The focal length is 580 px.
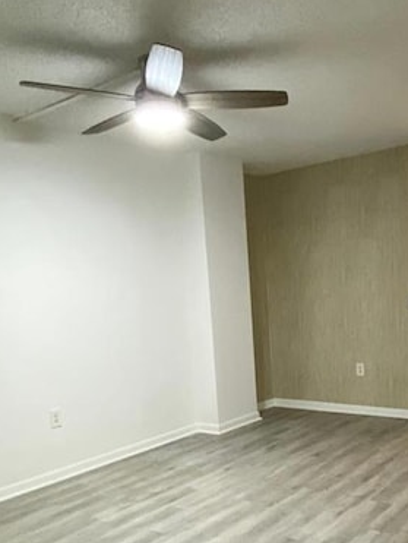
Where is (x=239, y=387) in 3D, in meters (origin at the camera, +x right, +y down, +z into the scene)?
(0.34, 1.13, 5.44)

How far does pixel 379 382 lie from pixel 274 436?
1.26 metres

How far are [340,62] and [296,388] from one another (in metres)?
3.75

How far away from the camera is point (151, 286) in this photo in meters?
5.01

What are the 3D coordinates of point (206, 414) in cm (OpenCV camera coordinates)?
(3, 135, 524)

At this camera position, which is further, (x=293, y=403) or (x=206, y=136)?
(x=293, y=403)

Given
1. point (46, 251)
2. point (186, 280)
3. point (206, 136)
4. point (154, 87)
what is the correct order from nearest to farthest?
point (154, 87) < point (206, 136) < point (46, 251) < point (186, 280)

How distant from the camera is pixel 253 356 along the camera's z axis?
19.0 ft

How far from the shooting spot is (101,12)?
2.72 m

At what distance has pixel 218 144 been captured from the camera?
16.7 ft

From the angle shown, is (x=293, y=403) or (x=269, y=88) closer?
(x=269, y=88)

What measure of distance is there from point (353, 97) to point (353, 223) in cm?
193

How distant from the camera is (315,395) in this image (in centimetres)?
598

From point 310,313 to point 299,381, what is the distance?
0.76m

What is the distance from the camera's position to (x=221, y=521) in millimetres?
3141

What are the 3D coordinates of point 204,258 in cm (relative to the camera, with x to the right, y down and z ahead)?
(1, -9, 522)

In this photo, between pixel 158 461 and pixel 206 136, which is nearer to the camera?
pixel 206 136

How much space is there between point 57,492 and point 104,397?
2.84 feet

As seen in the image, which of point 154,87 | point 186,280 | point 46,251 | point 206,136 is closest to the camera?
point 154,87

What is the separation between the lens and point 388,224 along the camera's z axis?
536 cm

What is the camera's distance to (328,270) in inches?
230

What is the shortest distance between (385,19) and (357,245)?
301 centimetres

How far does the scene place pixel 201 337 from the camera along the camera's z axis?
5.25m
